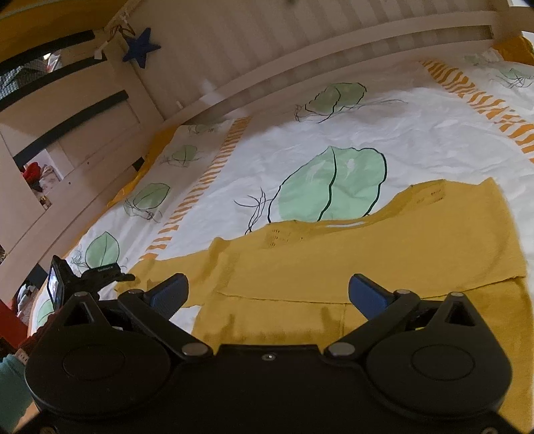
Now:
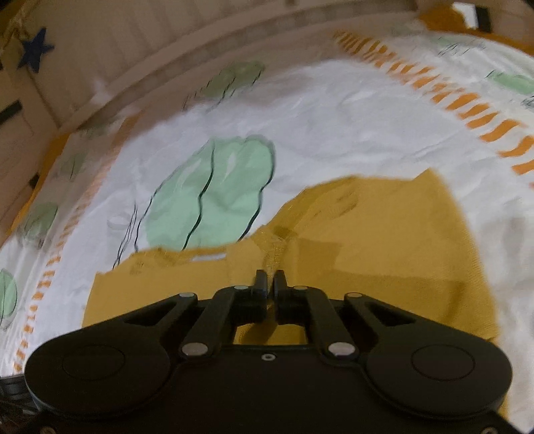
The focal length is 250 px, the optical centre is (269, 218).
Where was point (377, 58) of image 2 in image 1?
[460, 89]
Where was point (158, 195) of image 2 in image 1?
[286, 184]
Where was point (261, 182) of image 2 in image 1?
[377, 180]
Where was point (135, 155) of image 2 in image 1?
[253, 152]
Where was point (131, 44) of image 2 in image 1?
[240, 53]
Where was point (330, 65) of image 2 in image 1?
[422, 93]
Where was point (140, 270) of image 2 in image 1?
[277, 235]
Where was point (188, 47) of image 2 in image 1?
[295, 62]
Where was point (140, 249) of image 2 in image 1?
[274, 222]
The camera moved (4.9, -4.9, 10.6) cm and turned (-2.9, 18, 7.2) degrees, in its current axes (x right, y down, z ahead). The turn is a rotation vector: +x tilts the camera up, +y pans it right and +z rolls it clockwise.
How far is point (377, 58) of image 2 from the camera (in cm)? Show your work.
Match in image 1: (460, 89)
Lens distortion: too large to triangulate
Depth ≈ 45.9 cm
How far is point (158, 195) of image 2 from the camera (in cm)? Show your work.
Match in image 1: (286, 184)
Lens distortion: too large to triangulate
Depth ≈ 37.5 cm
